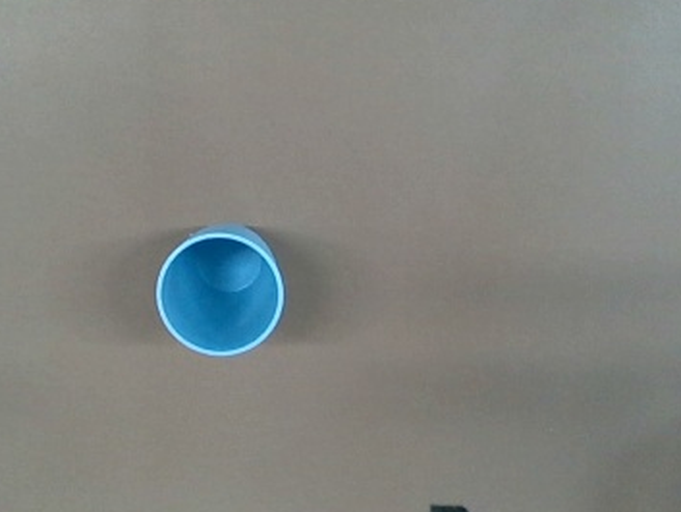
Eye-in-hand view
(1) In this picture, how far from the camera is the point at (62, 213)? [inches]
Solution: 21.3 inches.
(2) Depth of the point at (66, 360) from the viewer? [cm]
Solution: 56.4 centimetres.
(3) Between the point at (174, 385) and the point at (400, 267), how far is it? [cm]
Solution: 19.7 centimetres.
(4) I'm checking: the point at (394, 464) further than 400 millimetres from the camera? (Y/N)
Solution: Y.
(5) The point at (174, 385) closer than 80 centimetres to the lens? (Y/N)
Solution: Y.
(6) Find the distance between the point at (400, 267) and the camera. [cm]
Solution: 57.2 centimetres.
